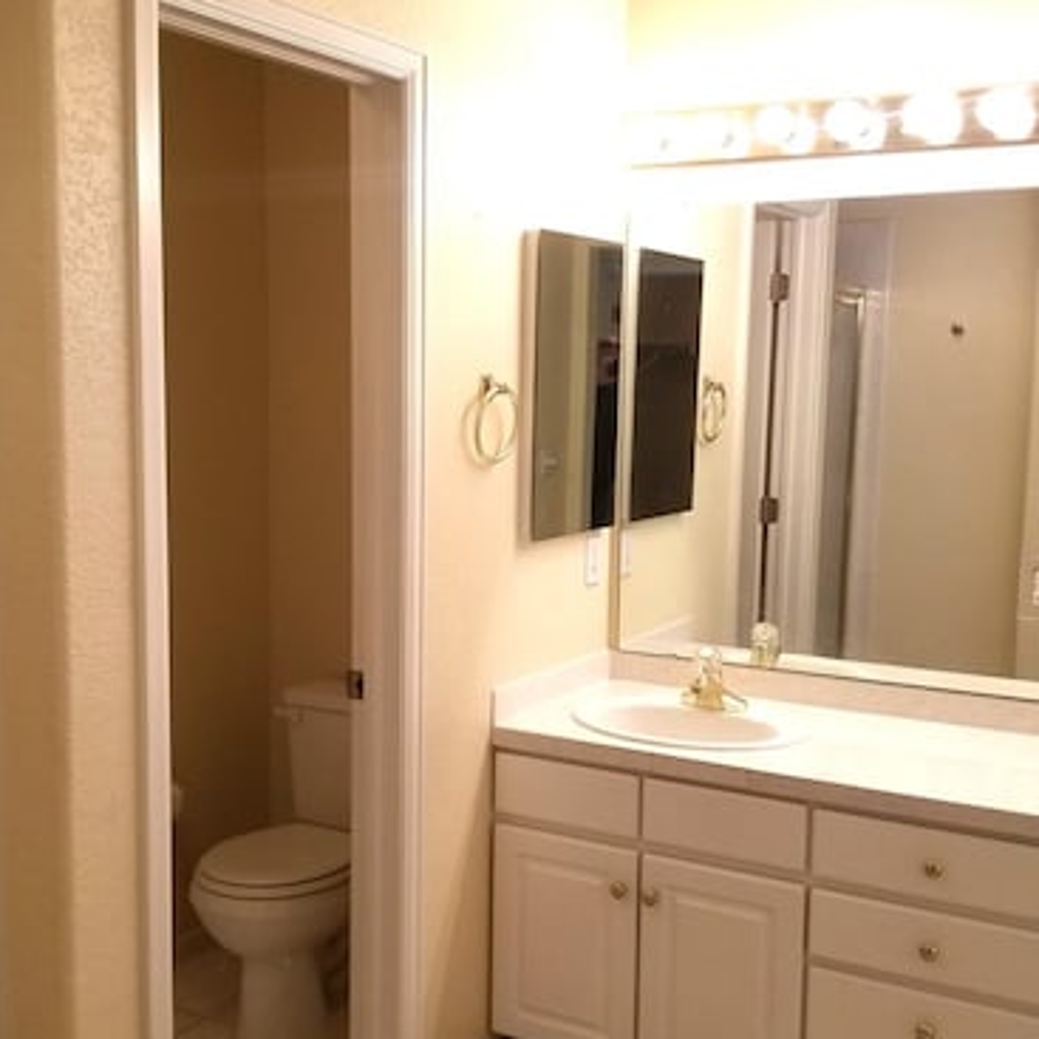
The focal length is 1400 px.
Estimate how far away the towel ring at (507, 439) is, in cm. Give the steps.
Endpoints: (493, 374), (489, 466)
Physical size ~ 18.5 cm
Size in the image = sqrt((493 - 489)**2 + (466 - 374)**2) = 92 px
Distance from the camera = focal length * physical size / size in the image = 1400 * 18.5 / 92 = 281.5 cm
